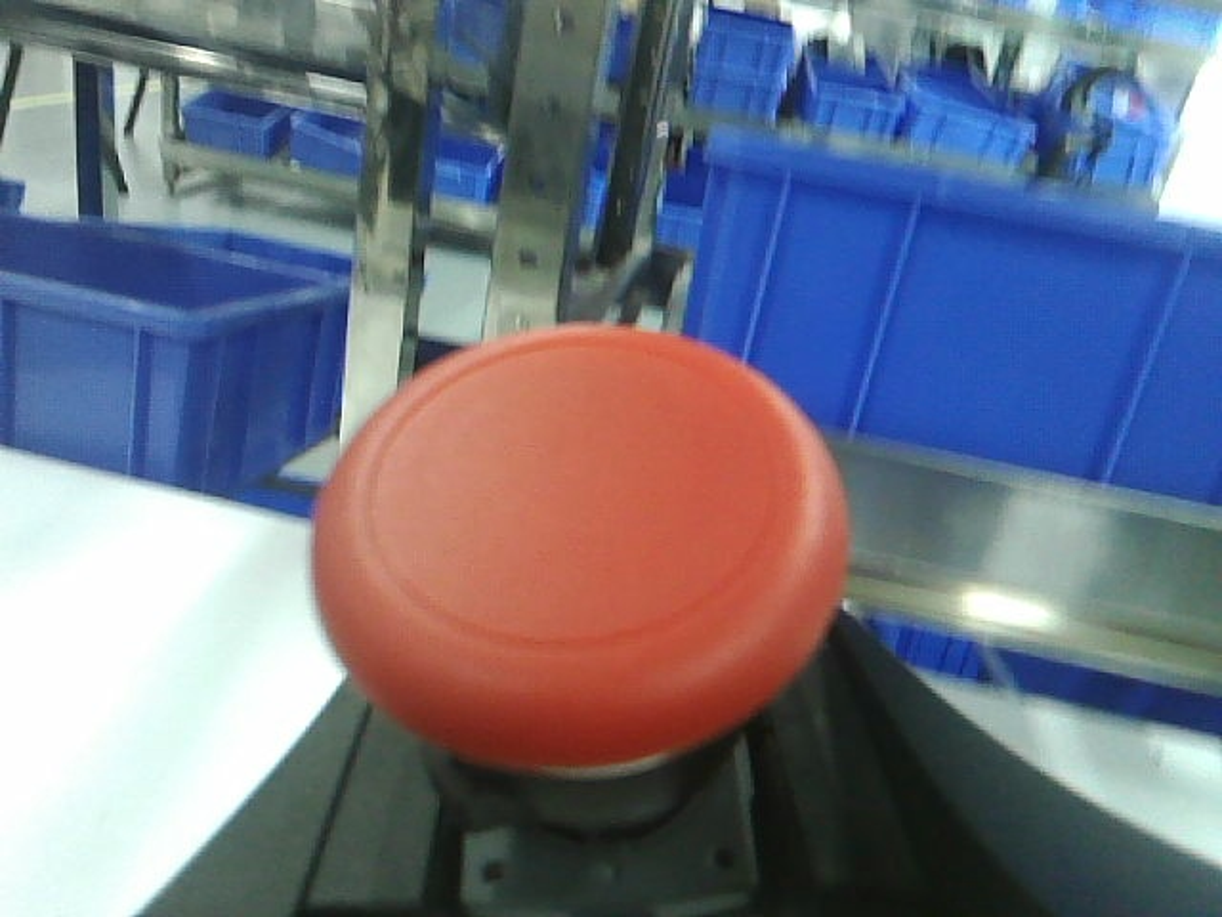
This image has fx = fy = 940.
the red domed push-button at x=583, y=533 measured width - 0.04 m
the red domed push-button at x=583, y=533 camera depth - 0.08 m
